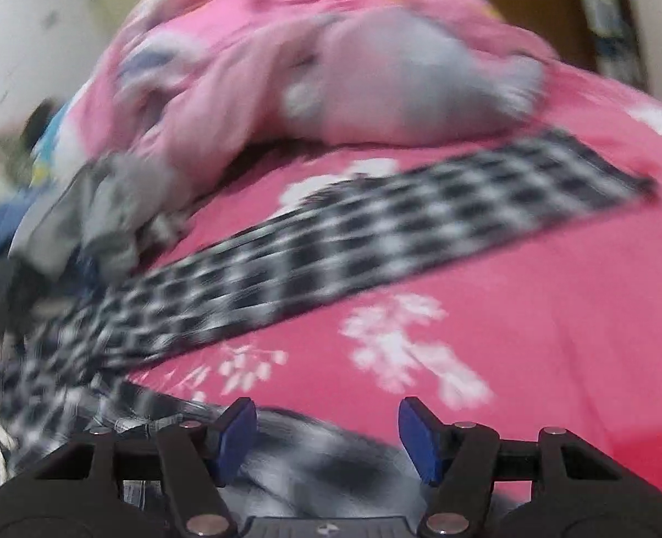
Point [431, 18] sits 22 in from the camera.
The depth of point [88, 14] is 68 in.
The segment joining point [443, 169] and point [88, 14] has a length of 94 in.
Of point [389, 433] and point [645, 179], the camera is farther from point [645, 179].
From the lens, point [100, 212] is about 23 in away.
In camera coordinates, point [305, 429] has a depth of 9 in.
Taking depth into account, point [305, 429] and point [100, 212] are 21 in apart.
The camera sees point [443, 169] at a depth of 20 in.
